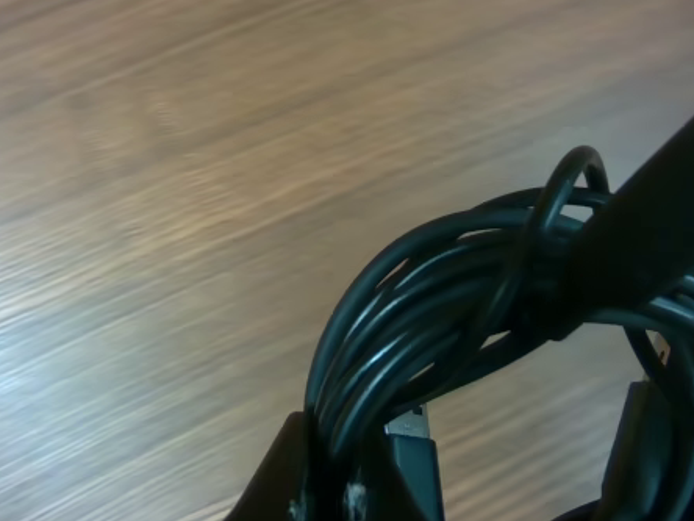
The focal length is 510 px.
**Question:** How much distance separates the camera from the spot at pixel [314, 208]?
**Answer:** About 10.8in from the camera.

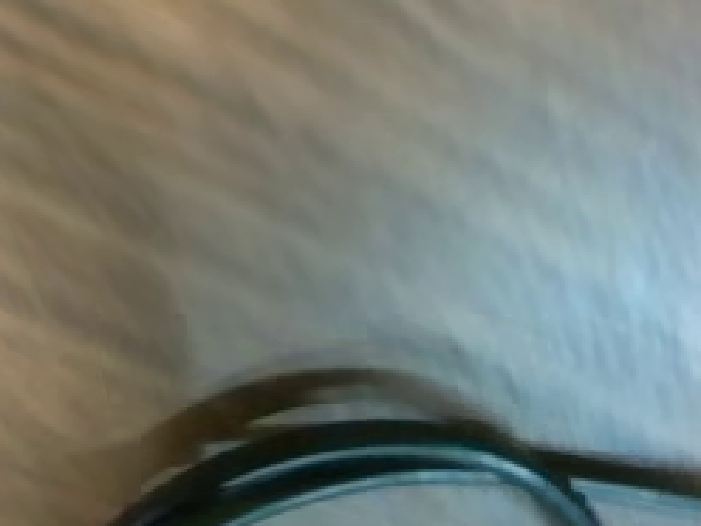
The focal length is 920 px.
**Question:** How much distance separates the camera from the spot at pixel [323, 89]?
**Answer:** About 3.1in from the camera.

